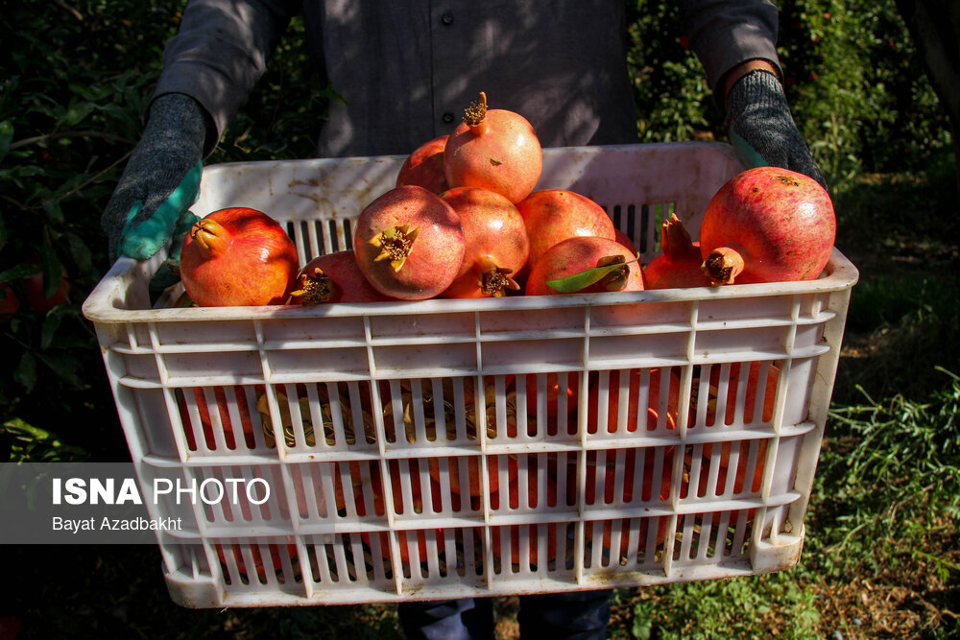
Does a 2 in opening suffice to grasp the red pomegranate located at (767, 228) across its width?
No.

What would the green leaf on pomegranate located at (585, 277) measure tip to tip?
2.3 in.

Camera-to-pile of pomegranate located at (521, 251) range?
30.2 in.

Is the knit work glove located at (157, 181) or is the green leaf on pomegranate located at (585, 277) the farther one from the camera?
The knit work glove.

